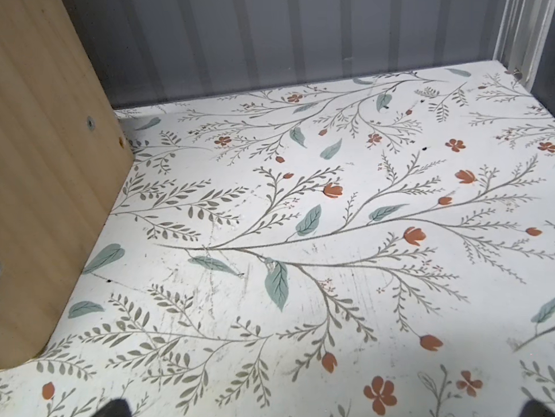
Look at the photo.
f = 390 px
Estimate the camera's range to the spot at pixel (193, 333). Answer in centimetres. Just the number.
Answer: 24.0
Find the distance between the spot at pixel (295, 356) and the camera. Answer in centimetres. Just the number.
Answer: 21.7
Tell me if the spot at pixel (195, 24) is nearer to the camera than 30 centimeters.
Answer: no
